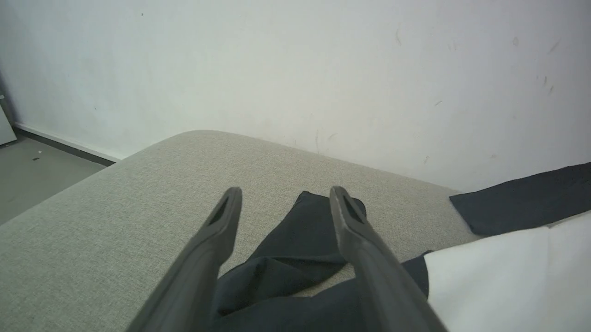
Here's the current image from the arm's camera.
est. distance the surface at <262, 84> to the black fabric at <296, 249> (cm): 46.1
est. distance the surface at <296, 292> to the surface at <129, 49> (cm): 80.6
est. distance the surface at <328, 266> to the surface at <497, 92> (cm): 48.2
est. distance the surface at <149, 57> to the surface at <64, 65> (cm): 43.1
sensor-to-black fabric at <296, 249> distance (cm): 22.9
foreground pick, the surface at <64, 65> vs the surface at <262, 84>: surface at <262, 84>
